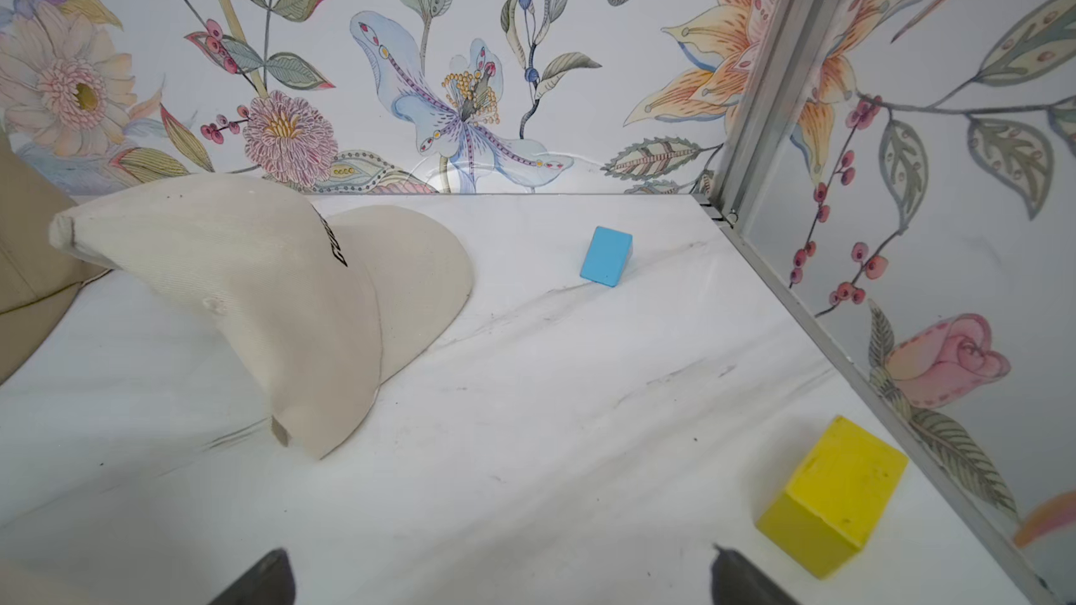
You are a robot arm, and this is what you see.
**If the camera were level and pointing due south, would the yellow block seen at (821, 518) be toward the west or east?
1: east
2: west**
2

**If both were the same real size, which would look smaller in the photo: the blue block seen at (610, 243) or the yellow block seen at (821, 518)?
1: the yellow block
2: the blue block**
2

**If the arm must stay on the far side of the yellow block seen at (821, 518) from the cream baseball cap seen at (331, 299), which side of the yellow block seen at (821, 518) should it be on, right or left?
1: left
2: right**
2

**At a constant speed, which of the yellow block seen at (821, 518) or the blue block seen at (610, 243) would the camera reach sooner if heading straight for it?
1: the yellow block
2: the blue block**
1

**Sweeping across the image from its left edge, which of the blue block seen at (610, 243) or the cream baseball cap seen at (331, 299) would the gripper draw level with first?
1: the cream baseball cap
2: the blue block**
1

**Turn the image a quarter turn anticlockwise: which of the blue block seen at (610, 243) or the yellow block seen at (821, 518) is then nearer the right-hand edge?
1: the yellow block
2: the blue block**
1

